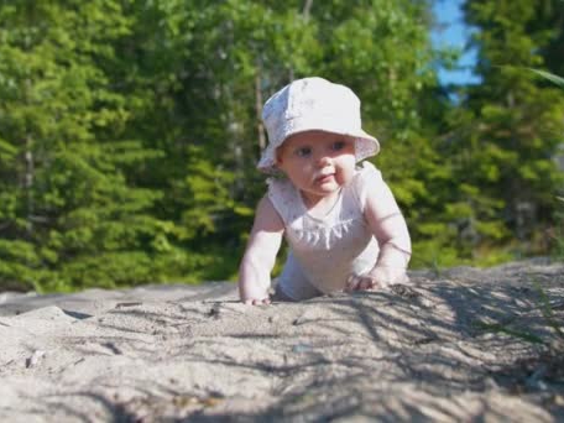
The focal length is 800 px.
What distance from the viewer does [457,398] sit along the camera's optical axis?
1.36 m

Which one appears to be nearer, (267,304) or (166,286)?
(267,304)

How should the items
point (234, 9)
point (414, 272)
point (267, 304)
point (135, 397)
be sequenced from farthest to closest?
1. point (234, 9)
2. point (414, 272)
3. point (267, 304)
4. point (135, 397)

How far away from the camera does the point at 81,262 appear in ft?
28.9

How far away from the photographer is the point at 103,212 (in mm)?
8911

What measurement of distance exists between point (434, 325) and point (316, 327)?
0.91 feet

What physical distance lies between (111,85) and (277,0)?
2.40 metres

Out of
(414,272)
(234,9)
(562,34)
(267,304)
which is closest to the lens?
(267,304)

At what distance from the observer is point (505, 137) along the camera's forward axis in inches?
436

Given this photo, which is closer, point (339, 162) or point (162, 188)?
point (339, 162)

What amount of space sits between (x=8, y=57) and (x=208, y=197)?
2722 millimetres

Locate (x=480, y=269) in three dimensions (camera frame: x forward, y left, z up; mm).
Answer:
(5139, -1280, -371)

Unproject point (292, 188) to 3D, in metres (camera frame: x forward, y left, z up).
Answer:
(3.08, -0.04, 0.09)

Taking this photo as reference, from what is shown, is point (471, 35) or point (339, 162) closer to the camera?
point (339, 162)

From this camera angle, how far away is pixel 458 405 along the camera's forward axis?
1332 mm

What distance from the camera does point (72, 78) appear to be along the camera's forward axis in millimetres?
8955

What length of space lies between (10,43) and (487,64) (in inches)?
243

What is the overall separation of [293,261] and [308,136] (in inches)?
30.1

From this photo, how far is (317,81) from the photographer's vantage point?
2.92m

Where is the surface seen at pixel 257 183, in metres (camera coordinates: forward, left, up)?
(9.72, 0.29, 0.34)

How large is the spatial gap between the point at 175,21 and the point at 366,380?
319 inches

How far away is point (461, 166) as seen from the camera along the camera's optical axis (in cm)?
1072

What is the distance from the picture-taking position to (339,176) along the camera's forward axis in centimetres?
290
